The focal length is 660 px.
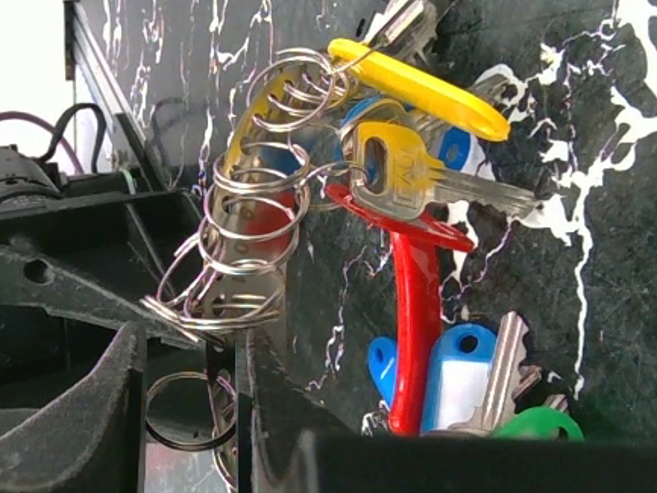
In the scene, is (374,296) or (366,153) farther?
(374,296)

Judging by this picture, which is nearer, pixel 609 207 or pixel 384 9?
pixel 609 207

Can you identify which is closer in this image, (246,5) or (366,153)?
(366,153)

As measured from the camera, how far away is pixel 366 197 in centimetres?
17.3

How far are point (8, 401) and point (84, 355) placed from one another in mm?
33

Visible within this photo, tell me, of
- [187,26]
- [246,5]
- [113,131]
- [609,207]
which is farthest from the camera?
[113,131]

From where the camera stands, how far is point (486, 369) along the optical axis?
19.1 centimetres

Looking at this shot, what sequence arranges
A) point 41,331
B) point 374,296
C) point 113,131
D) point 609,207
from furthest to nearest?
point 113,131 → point 374,296 → point 41,331 → point 609,207

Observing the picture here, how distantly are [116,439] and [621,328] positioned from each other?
12.8cm

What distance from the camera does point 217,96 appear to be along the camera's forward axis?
0.366m

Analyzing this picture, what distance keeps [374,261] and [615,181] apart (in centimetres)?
10.5

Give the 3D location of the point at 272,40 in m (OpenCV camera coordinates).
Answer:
(-0.027, -0.094, 0.301)

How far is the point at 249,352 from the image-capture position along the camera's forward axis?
0.121 m

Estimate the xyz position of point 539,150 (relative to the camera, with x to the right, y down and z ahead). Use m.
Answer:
(0.053, -0.025, 0.180)

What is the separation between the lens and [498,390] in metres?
0.186

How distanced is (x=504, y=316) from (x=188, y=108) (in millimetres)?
281

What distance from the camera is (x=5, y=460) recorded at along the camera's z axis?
6.8 cm

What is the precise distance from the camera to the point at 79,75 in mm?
730

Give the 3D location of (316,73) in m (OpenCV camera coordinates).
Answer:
(-0.004, -0.045, 0.174)

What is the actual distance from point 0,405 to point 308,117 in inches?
5.72

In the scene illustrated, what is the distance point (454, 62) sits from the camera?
20.2 cm

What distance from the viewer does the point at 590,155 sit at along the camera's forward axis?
0.167m

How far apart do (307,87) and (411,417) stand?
108 mm
